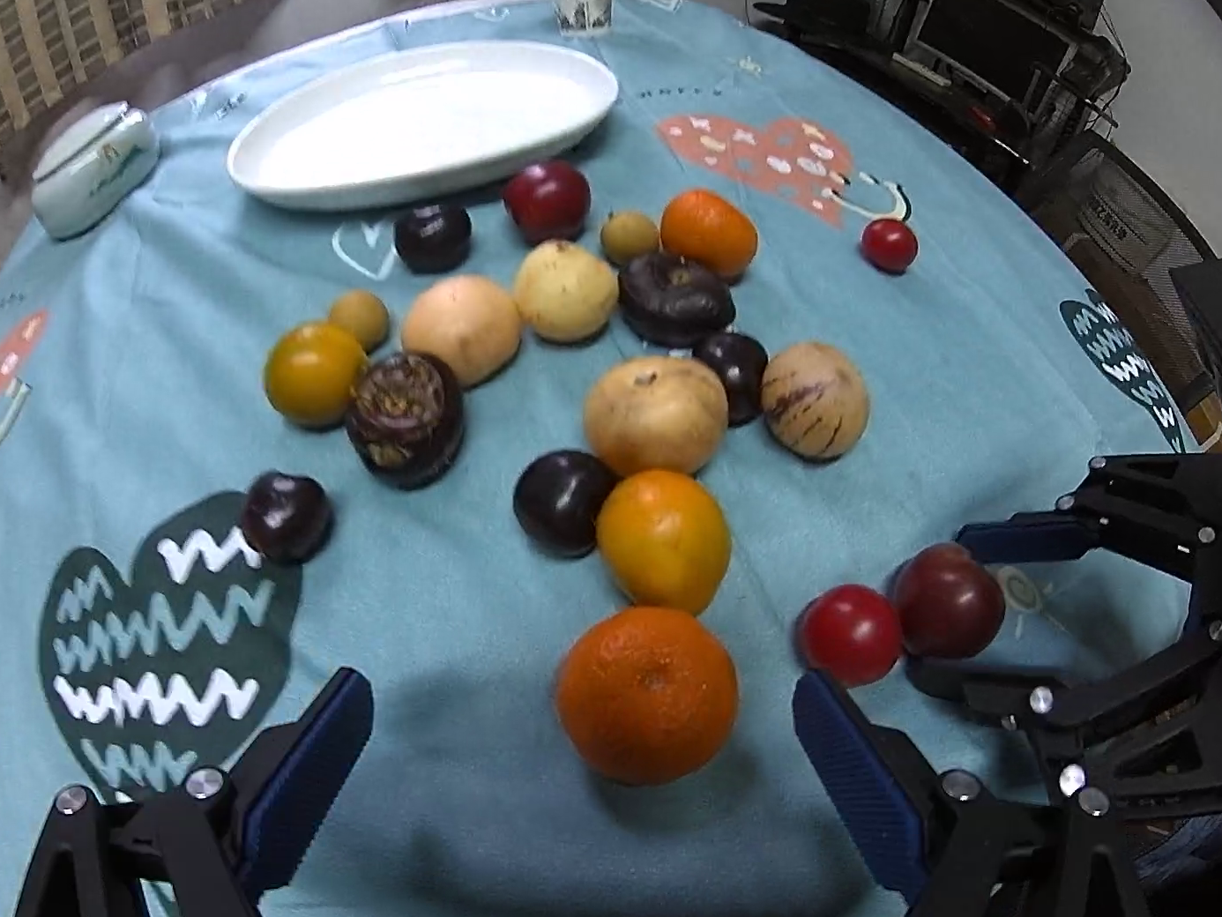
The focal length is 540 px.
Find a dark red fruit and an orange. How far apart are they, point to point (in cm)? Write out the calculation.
Dark red fruit: at (887, 243), depth ≈ 22.9 cm
Orange: at (647, 689), depth ≈ 11.8 cm
Difference across the image ≈ 23.8 cm
Depth difference = 22.9 − 11.8 = 11.1 cm
Straight-line distance = √(difference across the image² + depth difference²) = √(23.8² + 11.1²) = 26.3 cm
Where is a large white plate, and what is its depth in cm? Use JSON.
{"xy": [416, 124], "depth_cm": 28.6}
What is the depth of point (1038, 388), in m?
0.21
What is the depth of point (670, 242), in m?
0.21
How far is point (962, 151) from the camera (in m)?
0.65
